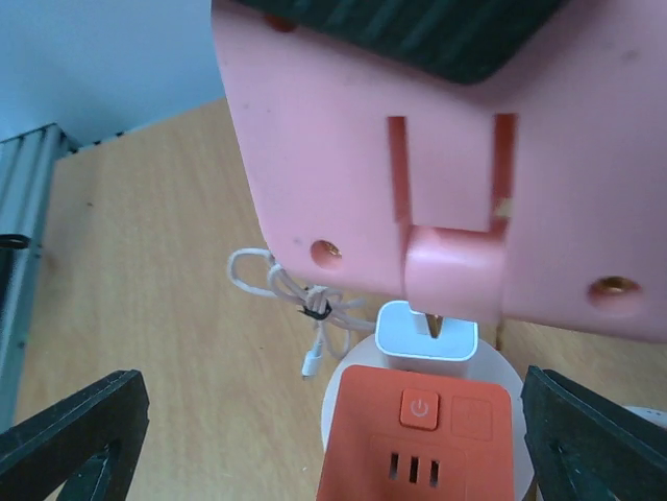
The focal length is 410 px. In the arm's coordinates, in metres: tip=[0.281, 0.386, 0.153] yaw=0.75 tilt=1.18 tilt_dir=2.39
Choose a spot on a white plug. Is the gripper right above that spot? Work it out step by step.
White plug: at (426, 336)
Going straight down, the gripper lands at: (360, 454)
Offset right in the picture: about 0.029 m
Offset up in the picture: about 0.048 m
Picture right, in the arm's axes = (cos(yaw), sin(yaw)) = (cos(0.75), sin(0.75)) = (0.732, 0.682)
Picture up, in the arm's axes = (-sin(yaw), cos(yaw)) = (-0.682, 0.732)
Move = offset right * picture right + offset up * picture up = 0.029 * (0.732, 0.682) + 0.048 * (-0.682, 0.732) = (-0.012, 0.055) m
Target = tip + move = (0.281, 0.386) + (-0.012, 0.055) = (0.269, 0.441) m
Distance to move = sqrt((-0.012)^2 + 0.055^2) = 0.056 m
Lined up (within 0.02 m)? 0.056 >= 0.02, so no
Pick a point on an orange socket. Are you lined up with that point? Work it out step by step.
Orange socket: at (417, 438)
Going straight down, the gripper lands at: (360, 454)
Offset right in the picture: about 0.020 m
Offset up in the picture: about 0.004 m
Picture right, in the arm's axes = (cos(yaw), sin(yaw)) = (cos(0.75), sin(0.75)) = (0.732, 0.682)
Picture up, in the arm's axes = (-sin(yaw), cos(yaw)) = (-0.682, 0.732)
Move = offset right * picture right + offset up * picture up = 0.020 * (0.732, 0.682) + 0.004 * (-0.682, 0.732) = (0.012, 0.017) m
Target = tip + move = (0.281, 0.386) + (0.012, 0.017) = (0.293, 0.403) m
Distance to move = sqrt(0.012^2 + 0.017^2) = 0.021 m
Lined up (within 0.02 m)? 0.021 >= 0.02, so no
